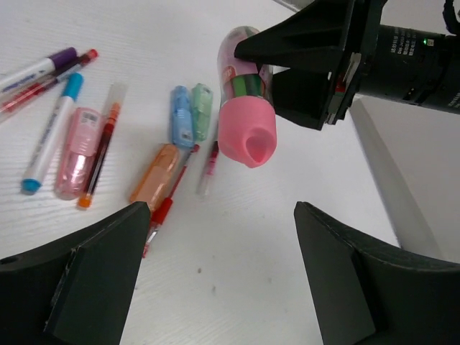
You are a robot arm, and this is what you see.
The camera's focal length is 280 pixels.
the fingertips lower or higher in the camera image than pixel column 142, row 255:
Higher.
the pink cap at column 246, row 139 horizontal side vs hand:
Right.
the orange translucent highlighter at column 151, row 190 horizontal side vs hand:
Left.
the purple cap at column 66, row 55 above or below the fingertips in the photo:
Above.
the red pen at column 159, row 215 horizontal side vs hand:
Left.
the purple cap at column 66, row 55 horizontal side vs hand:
Left.
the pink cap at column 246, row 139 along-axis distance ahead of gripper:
5.3 centimeters.
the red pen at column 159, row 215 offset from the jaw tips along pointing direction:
6.5 centimeters.
